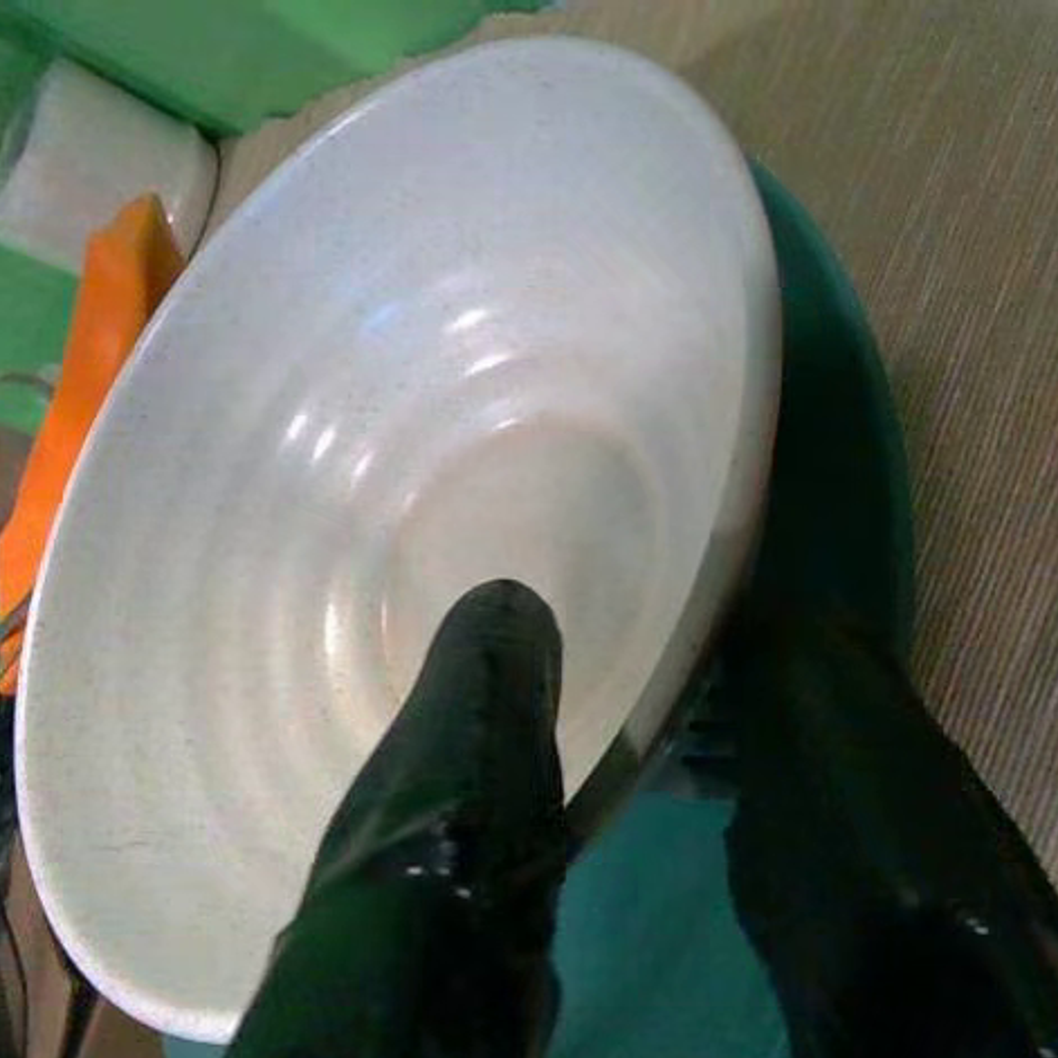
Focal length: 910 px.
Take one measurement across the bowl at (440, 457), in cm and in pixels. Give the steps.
Real span ≈ 14.2 cm
Edge pixels: (143, 1018), (650, 63)
Apparent span = √((650 - 143)² + (1018 - 63)²) = 1081 px
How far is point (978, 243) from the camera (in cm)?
14.7
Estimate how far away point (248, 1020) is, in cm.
6.2
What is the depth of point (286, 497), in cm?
18.9
